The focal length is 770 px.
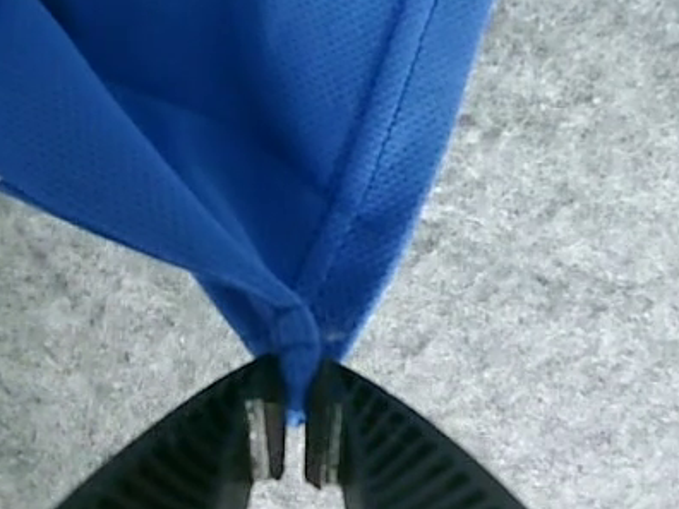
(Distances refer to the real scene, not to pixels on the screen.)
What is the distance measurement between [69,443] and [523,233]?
0.464 feet

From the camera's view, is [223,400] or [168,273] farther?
[168,273]

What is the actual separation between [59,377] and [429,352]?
10.3 cm

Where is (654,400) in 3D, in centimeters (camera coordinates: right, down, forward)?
(8.9, 4.1, 21.4)

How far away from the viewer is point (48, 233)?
0.671 feet

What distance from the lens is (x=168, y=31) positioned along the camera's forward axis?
171 mm

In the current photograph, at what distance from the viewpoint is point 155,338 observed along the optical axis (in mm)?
215

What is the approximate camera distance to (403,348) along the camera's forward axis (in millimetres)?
212

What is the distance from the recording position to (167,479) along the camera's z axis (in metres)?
0.100

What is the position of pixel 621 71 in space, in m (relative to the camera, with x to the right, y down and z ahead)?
(0.067, -0.044, 0.181)

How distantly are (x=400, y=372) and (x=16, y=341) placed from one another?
0.343 feet

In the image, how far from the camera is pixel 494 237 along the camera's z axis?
0.652 feet

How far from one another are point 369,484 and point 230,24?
10.7 centimetres

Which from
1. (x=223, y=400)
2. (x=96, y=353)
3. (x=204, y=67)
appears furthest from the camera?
(x=96, y=353)

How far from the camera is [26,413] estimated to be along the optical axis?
0.740 ft

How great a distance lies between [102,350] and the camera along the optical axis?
0.711 feet

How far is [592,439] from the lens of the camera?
0.219 metres

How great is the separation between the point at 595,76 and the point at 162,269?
0.393 feet

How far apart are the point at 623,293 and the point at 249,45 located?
11.5 cm

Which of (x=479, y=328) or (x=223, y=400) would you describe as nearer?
(x=223, y=400)

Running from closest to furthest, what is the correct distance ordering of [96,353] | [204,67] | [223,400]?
[223,400] < [204,67] < [96,353]

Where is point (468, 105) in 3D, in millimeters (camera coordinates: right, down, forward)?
(31, -36, 186)

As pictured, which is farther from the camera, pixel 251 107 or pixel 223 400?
pixel 251 107
